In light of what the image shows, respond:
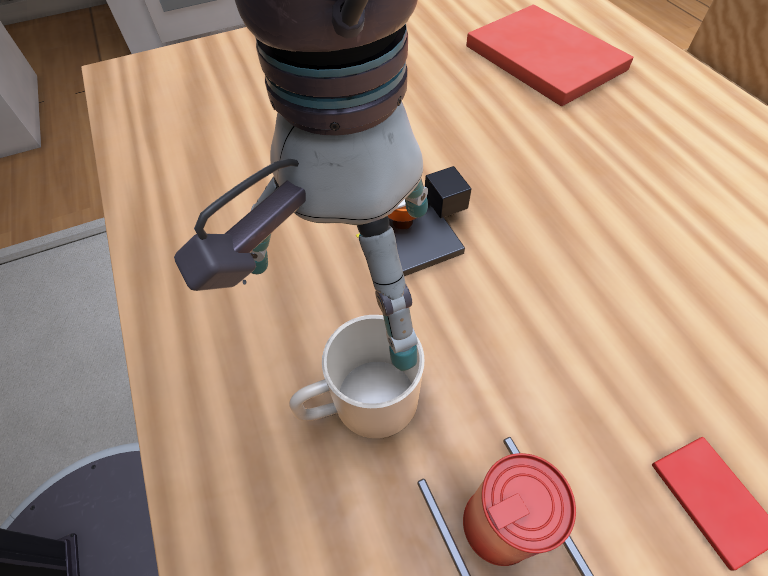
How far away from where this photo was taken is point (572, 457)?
43.6 centimetres

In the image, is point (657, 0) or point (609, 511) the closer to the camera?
point (609, 511)

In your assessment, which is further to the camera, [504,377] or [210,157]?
[210,157]

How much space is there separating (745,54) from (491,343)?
3.967ft

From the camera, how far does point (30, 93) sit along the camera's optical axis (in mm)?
1994

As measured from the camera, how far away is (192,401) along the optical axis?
47.4cm

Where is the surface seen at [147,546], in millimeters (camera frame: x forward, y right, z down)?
(851, -424, 464)

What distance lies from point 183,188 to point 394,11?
0.56m

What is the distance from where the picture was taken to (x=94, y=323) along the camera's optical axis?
1.40 m

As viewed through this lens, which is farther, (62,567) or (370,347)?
(62,567)

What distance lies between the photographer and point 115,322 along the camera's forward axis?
1398 mm

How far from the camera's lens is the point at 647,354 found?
49.3cm

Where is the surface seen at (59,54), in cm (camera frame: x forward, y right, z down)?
(226.7, -155.1, -111.6)

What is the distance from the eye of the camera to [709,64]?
4.143 ft

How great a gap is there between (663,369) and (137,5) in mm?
2463

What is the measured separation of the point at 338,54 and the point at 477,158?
531 millimetres

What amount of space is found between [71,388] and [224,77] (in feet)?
3.23

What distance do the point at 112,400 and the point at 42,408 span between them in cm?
18.1

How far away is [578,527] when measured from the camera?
404 millimetres

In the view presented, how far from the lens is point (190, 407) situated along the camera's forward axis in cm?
47.1

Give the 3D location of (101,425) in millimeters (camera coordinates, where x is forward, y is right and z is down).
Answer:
(1225, -729, 355)

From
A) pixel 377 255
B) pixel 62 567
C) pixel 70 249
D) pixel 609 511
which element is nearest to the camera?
pixel 377 255

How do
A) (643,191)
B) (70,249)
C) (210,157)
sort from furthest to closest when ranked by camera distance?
(70,249)
(210,157)
(643,191)
